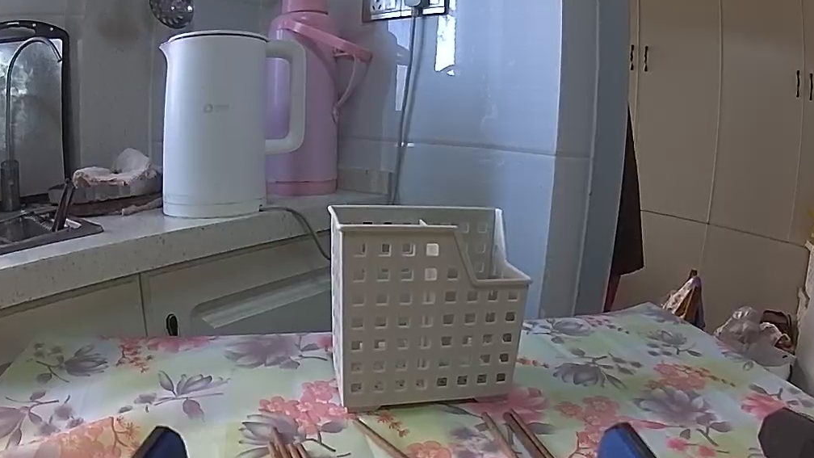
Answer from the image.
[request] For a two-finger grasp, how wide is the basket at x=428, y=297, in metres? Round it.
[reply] 0.15 m
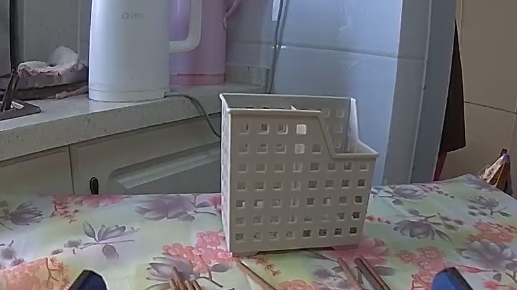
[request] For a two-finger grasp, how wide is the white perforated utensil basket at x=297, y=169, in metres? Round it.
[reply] 0.15 m
